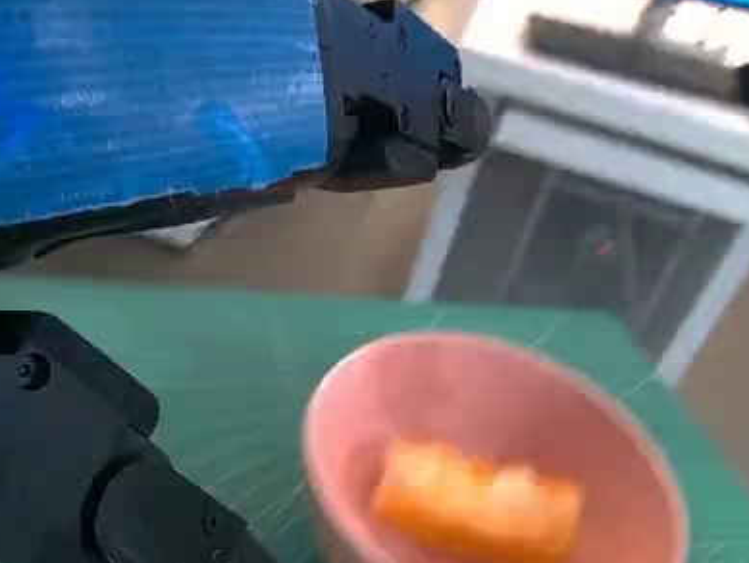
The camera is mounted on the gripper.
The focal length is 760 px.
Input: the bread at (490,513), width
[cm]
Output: 5.1 cm
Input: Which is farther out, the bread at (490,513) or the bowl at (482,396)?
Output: The bowl
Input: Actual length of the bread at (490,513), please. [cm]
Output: 10.8 cm
